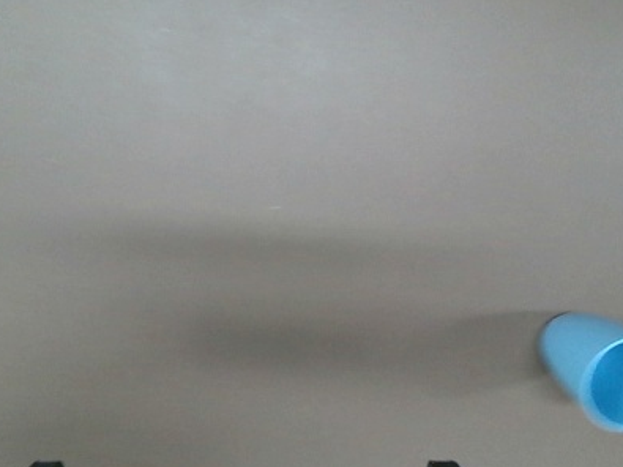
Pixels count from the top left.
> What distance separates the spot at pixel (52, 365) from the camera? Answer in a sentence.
The distance between the lens and the spot at pixel (52, 365) is 55.2 centimetres.
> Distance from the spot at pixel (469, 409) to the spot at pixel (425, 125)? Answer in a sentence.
As the crow flies, the spot at pixel (425, 125) to the spot at pixel (469, 409) is 27.8 centimetres.
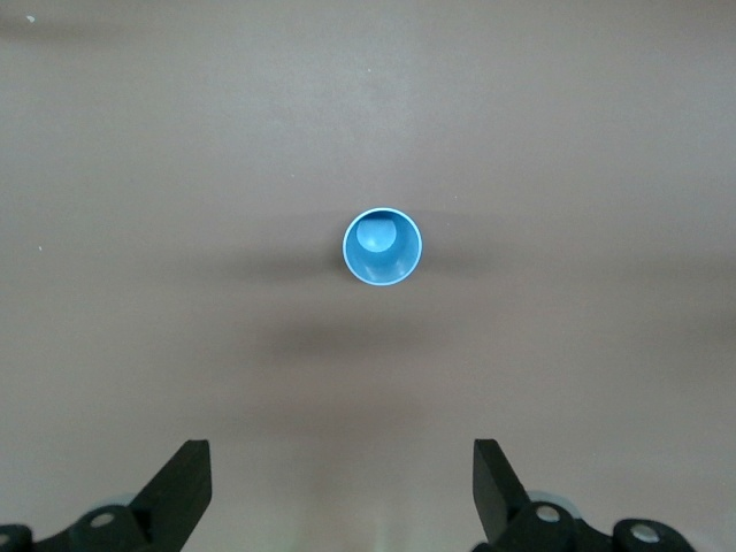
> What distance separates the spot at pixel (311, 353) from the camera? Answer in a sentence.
The distance between the lens and the spot at pixel (311, 353) is 58.5 centimetres.
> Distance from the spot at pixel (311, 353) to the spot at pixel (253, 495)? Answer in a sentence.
As the crow flies, the spot at pixel (253, 495) to the spot at pixel (311, 353) is 23.9 centimetres.
